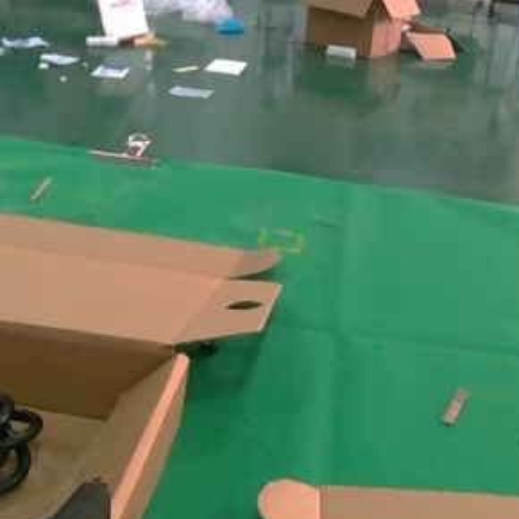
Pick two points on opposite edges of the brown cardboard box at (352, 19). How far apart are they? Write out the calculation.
Physical size ~ 55.8 cm
Edges: (309, 14), (401, 26)
Size in the image = sqrt((401 - 309)**2 + (26 - 14)**2) = 93 px
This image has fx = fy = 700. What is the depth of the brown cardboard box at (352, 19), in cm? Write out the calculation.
Distance from the camera = focal length * physical size / size in the image = 700 * 55.8 / 93 = 420.0 cm
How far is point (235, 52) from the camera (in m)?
3.98
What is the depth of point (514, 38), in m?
4.97
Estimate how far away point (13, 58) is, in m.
3.49
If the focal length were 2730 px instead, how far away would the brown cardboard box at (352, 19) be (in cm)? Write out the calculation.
Distance from the camera = focal length * physical size / size in the image = 2730 * 55.8 / 93 = 1638.0 cm
